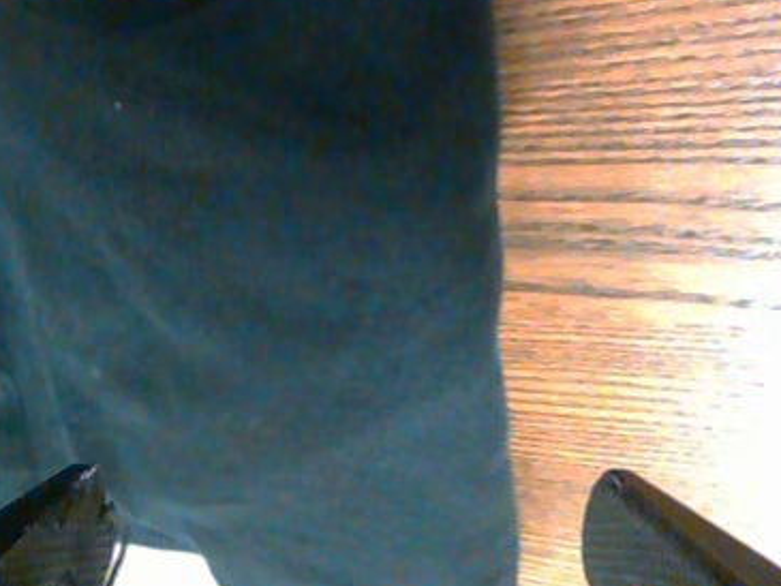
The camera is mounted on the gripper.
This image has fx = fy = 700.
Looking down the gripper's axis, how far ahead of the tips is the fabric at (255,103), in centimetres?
About 7.3 centimetres
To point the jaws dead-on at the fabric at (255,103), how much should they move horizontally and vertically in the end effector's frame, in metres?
Left 0.019 metres and up 0.038 metres
